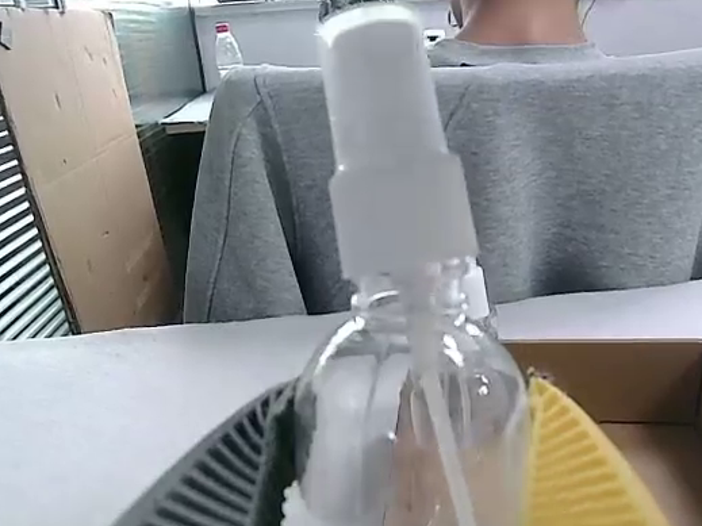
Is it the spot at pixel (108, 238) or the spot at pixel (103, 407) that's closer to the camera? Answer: spot at pixel (103, 407)
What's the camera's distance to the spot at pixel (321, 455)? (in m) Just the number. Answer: 0.108
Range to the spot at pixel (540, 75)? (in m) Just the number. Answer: 0.464
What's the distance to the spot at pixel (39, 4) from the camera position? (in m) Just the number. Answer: 1.111
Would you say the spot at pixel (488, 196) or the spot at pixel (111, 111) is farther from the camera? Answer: spot at pixel (111, 111)
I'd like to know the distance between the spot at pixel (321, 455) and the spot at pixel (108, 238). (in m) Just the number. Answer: 1.257
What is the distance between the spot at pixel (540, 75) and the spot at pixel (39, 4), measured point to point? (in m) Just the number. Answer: 0.997
